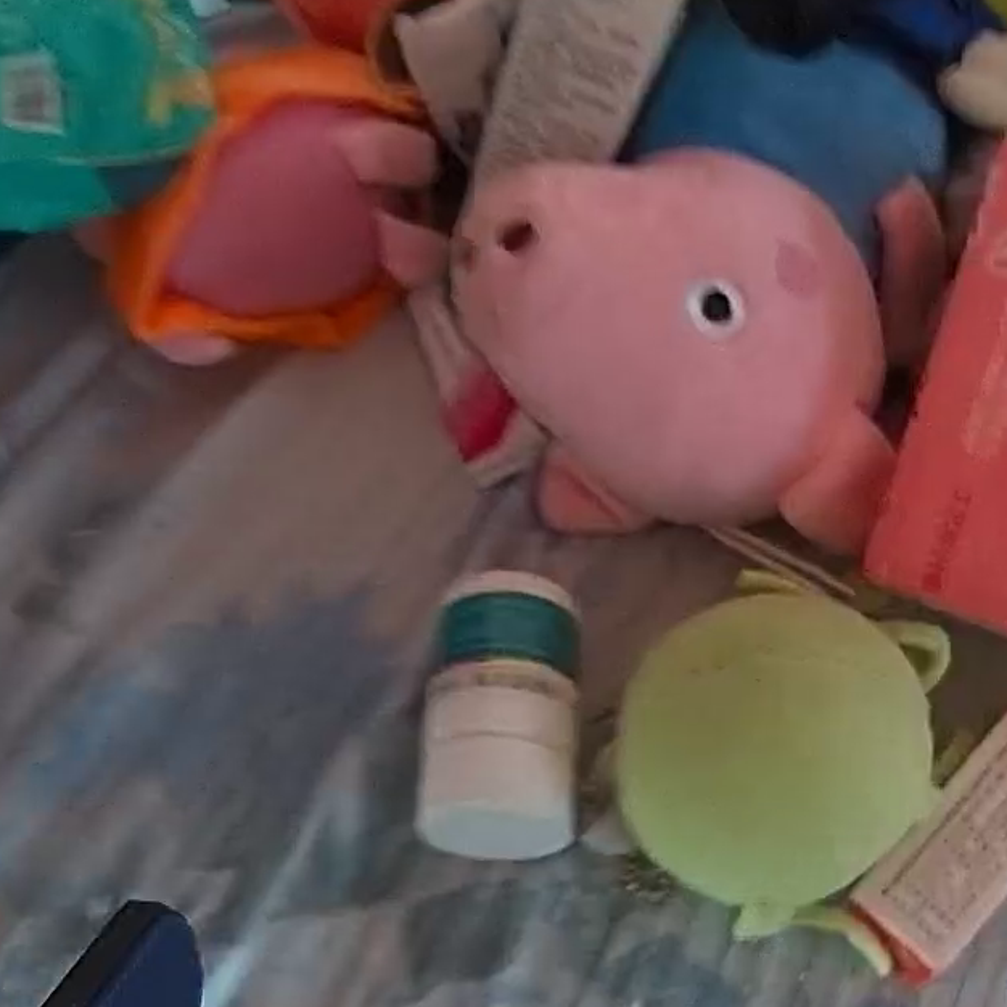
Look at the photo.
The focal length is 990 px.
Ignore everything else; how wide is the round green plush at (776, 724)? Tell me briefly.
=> Approximately 6.4 cm.
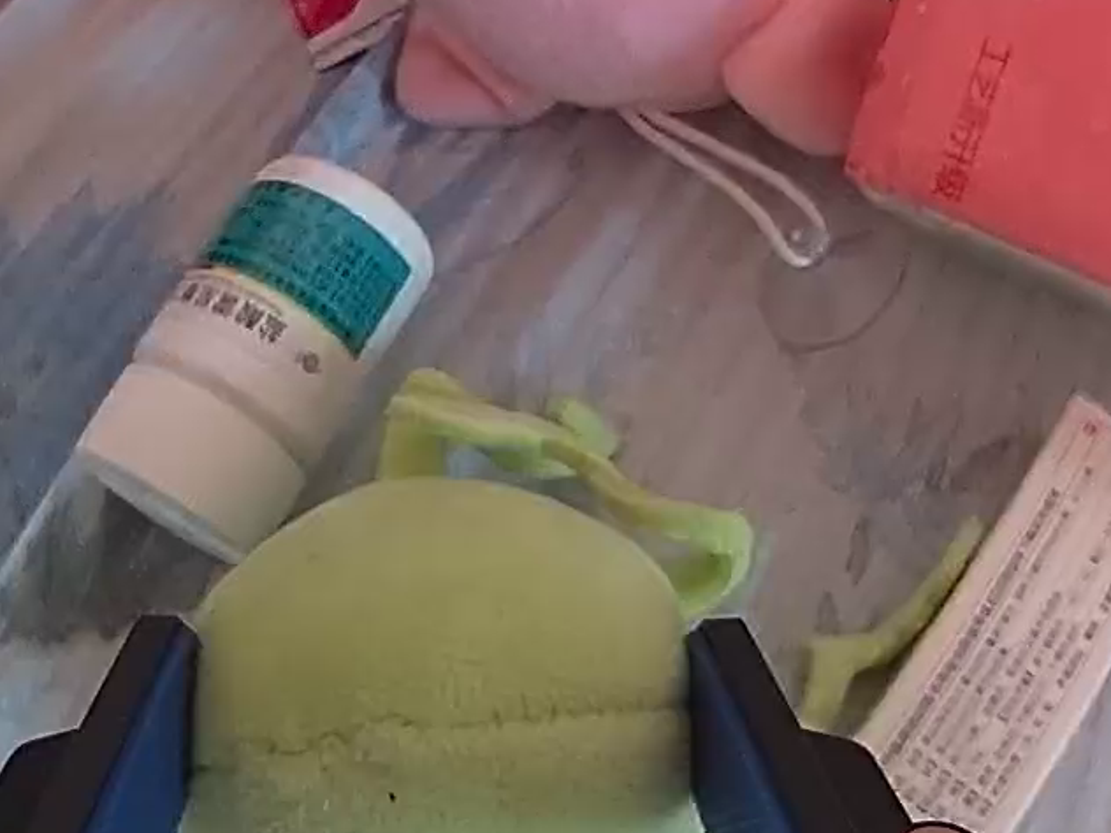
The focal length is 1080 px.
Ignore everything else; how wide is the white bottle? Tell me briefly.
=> Approximately 3.2 cm.
